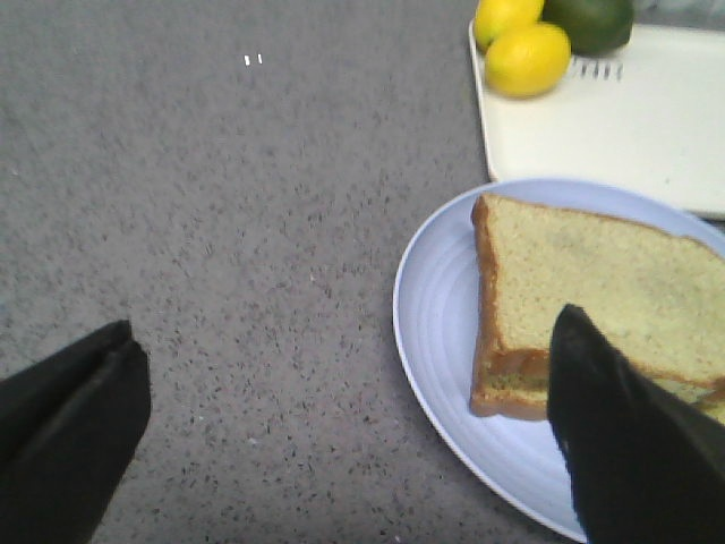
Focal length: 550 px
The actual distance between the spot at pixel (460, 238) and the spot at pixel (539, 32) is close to twenty-one centimetres.
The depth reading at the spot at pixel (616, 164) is forty-two centimetres.
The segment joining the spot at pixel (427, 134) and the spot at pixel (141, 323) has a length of twenty-five centimetres.
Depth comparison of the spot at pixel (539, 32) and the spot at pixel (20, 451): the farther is the spot at pixel (539, 32).
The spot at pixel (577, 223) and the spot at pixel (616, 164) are fourteen centimetres apart.
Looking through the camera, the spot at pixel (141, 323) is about thirty-one centimetres away.
